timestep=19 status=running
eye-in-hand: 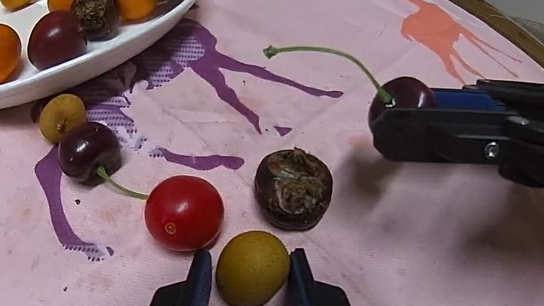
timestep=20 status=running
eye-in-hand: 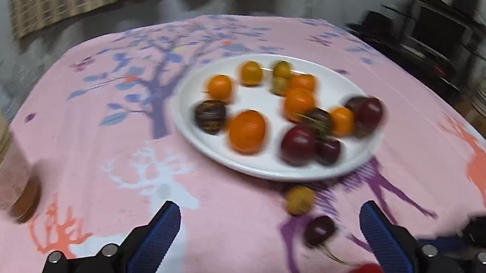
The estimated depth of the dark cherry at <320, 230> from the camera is 159mm.
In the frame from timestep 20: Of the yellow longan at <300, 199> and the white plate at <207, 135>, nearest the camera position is the yellow longan.
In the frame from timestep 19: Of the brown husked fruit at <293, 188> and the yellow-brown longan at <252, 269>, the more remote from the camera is the brown husked fruit.
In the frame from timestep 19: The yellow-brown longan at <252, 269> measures 30mm across.
